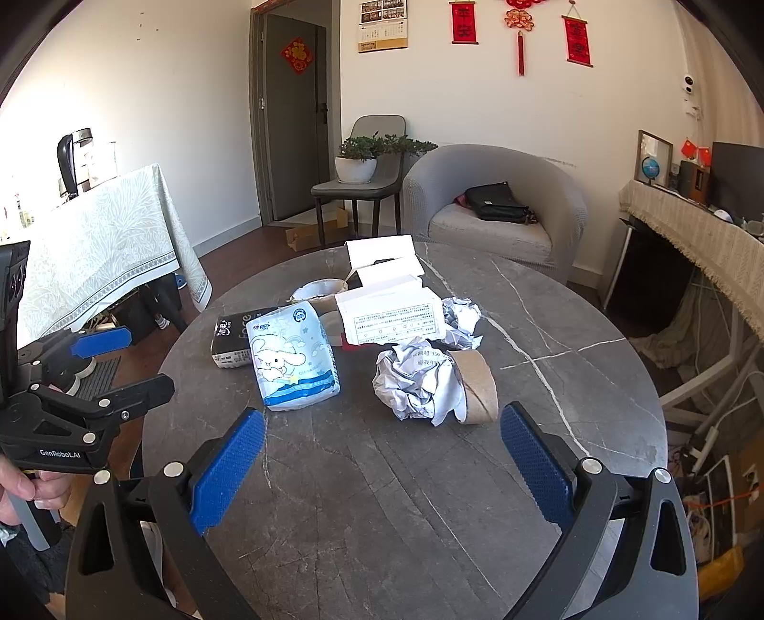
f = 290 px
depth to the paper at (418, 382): 17.7 centimetres
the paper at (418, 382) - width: 5.1 centimetres
